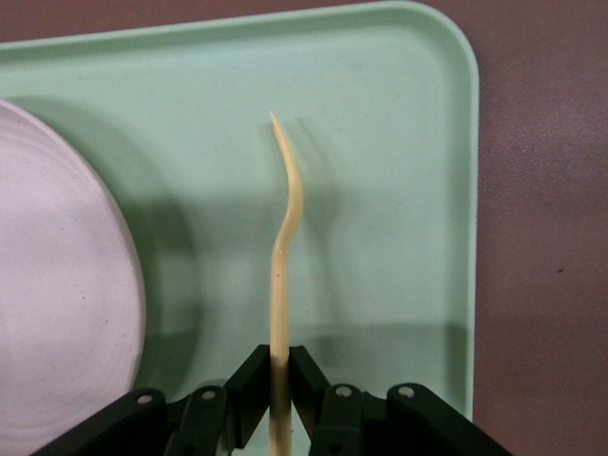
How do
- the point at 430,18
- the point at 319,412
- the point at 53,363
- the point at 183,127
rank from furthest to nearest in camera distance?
the point at 53,363
the point at 183,127
the point at 430,18
the point at 319,412

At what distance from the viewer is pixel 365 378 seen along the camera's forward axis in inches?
6.85

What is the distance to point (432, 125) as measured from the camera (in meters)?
0.16

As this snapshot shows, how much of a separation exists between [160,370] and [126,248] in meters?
0.07

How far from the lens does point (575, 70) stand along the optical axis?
0.493 ft

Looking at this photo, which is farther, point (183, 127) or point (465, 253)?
point (183, 127)

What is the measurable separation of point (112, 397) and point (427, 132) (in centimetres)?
20.5

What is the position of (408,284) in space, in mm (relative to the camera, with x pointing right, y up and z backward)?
(46, -25, -166)

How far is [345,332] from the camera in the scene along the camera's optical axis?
0.568 feet

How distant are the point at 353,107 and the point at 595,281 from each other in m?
0.13

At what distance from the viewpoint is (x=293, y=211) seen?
0.16 m

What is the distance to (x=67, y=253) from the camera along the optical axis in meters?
0.19

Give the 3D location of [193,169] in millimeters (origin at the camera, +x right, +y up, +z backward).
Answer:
(-54, 29, -177)

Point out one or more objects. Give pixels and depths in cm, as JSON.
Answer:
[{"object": "pale yellow fork", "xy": [286, 257], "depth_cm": 16.0}]

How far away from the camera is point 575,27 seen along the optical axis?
149 mm

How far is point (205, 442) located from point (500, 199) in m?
0.15

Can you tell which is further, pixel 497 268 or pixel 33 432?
pixel 33 432

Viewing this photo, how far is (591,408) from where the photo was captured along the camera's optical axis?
0.535ft
